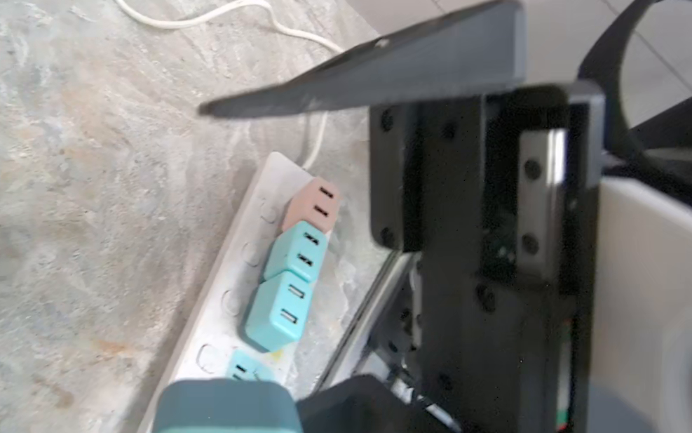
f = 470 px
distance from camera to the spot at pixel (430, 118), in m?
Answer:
0.171
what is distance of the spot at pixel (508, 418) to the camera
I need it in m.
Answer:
0.153
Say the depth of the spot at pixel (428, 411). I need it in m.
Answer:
0.182
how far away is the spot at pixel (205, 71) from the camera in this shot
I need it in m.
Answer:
0.445
